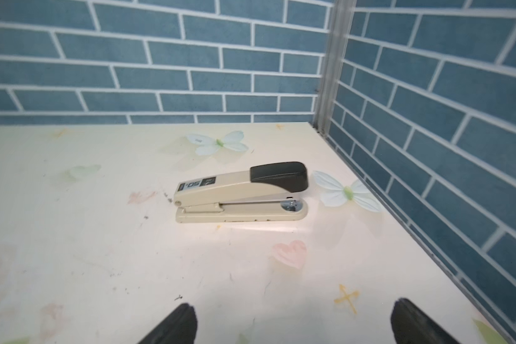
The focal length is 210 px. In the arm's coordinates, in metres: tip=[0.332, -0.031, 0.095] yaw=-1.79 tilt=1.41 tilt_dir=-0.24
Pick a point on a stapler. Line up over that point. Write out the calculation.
Stapler: at (255, 193)
Where the gripper would land: below the image
Error right in the image ≈ -0.035 m
Error up in the image ≈ 0.135 m
Image right, in the arm's axes = (cos(yaw), sin(yaw)) = (cos(-1.79), sin(-1.79)) = (-0.217, -0.976)
Image up, in the arm's axes = (-sin(yaw), cos(yaw)) = (0.976, -0.217)
Move = error right × image right + error up × image up = -0.035 × (-0.217, -0.976) + 0.135 × (0.976, -0.217) = (0.139, 0.005) m
Target = tip + move = (0.332, -0.031) + (0.139, 0.005) = (0.471, -0.026) m
Distance to move = √(0.139² + 0.005²) = 0.139 m
Lined up to begin with (within 0.02 m)? 0.139 ≥ 0.02, so no
